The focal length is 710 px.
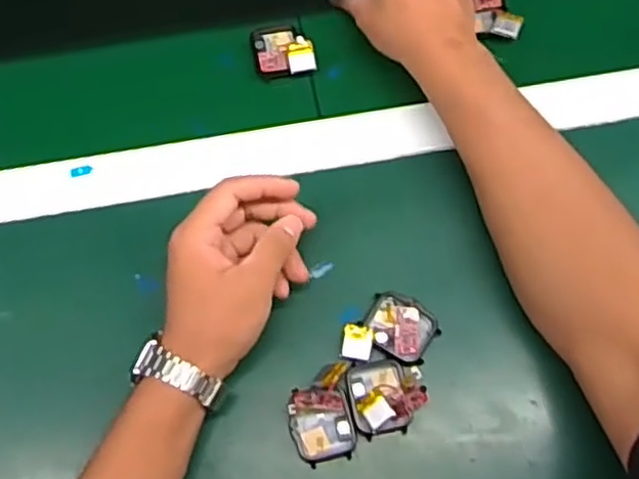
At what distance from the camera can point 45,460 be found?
44.8 cm

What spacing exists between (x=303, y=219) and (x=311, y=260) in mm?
45

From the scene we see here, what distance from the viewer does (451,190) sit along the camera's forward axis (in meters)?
0.507

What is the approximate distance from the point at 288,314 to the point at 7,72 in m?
0.291

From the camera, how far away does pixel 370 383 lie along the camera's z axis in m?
0.451

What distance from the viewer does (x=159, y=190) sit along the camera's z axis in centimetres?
51.1

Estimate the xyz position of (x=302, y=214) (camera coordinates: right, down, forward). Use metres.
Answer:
(-0.011, -0.016, 0.452)

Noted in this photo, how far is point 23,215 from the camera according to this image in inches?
19.60

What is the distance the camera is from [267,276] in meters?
0.429

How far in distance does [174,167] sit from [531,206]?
25.4 centimetres

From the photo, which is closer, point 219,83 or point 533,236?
point 533,236

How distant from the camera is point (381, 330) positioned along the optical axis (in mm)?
461

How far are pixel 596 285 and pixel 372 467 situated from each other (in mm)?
172

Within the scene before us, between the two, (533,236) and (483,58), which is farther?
(483,58)

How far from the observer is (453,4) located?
485 mm

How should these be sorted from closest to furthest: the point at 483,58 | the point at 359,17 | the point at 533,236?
the point at 533,236 < the point at 483,58 < the point at 359,17

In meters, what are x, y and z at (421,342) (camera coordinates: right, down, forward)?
(0.065, 0.066, 0.456)

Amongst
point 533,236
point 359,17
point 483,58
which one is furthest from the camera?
point 359,17

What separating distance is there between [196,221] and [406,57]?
19.2 centimetres

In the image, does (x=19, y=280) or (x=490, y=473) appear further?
(x=19, y=280)

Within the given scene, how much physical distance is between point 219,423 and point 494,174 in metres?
0.231

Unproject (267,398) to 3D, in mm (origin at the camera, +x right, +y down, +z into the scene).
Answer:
(-33, 100, 447)

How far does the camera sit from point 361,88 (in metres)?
0.530
